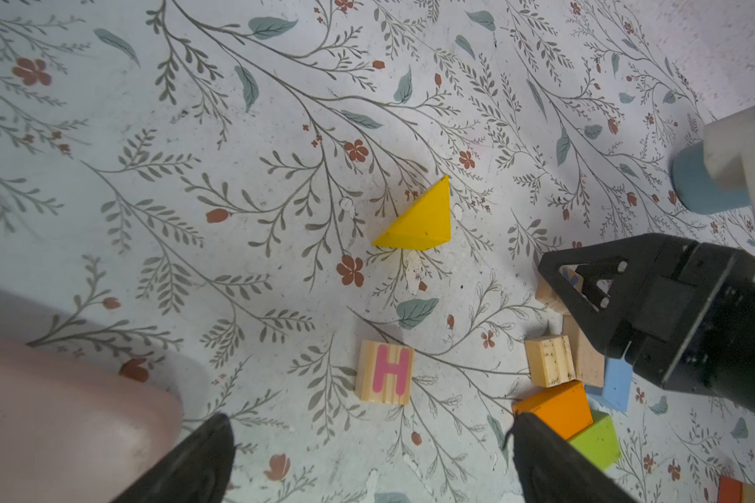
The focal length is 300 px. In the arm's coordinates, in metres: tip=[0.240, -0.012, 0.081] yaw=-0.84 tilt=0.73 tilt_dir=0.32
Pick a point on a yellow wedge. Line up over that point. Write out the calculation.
Yellow wedge: pixel (418, 219)
Going straight down, the gripper lands at: (326, 385)
Error right in the picture ≈ 0.045 m
Error up in the picture ≈ 0.087 m
Picture right, in the arm's axes = (cos(yaw), sin(yaw)) = (cos(-0.84), sin(-0.84)) = (0.667, -0.745)
Picture up, in the arm's axes = (-sin(yaw), cos(yaw)) = (0.745, 0.667)
Move = error right · picture right + error up · picture up = 0.045 · (0.667, -0.745) + 0.087 · (0.745, 0.667) = (0.095, 0.025) m
Target = tip + move = (0.240, -0.012) + (0.095, 0.025) = (0.335, 0.013) m
Length of the move = √(0.095² + 0.025²) = 0.098 m
Lined up before moving (within 0.02 m)? 0.098 ≥ 0.02, so no
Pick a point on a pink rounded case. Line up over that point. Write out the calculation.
Pink rounded case: pixel (70, 412)
Going straight down, the gripper lands at: (326, 385)
Error right in the picture ≈ -0.097 m
Error up in the picture ≈ 0.002 m
Picture right, in the arm's axes = (cos(yaw), sin(yaw)) = (cos(-0.84), sin(-0.84)) = (0.667, -0.745)
Picture up, in the arm's axes = (-sin(yaw), cos(yaw)) = (0.745, 0.667)
Move = error right · picture right + error up · picture up = -0.097 · (0.667, -0.745) + 0.002 · (0.745, 0.667) = (-0.063, 0.074) m
Target = tip + move = (0.240, -0.012) + (-0.063, 0.074) = (0.177, 0.062) m
Length of the move = √((-0.063)² + 0.074²) = 0.097 m
Lined up before moving (within 0.02 m)? 0.097 ≥ 0.02, so no
